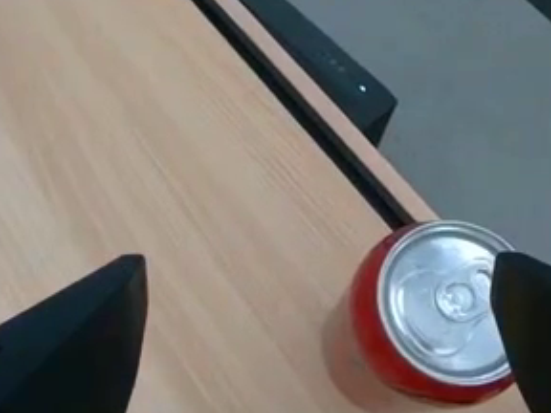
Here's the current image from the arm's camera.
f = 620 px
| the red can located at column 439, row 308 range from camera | 207 millimetres |
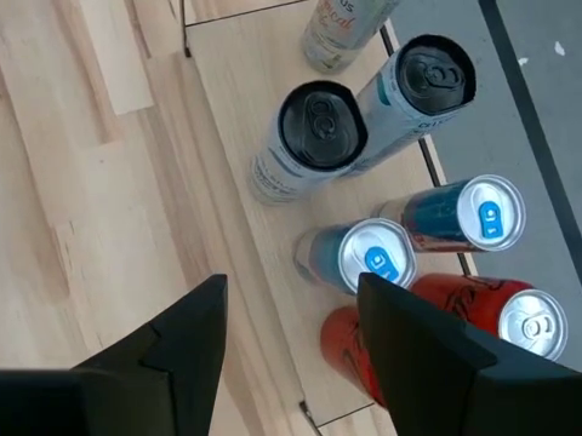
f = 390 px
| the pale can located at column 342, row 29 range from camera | 338 millimetres |
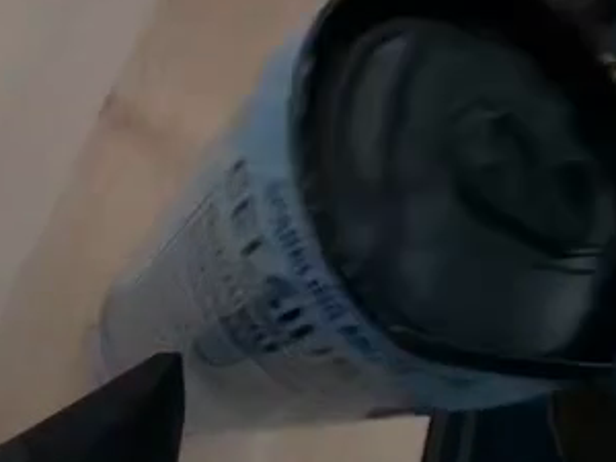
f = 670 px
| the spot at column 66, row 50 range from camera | 239 millimetres |
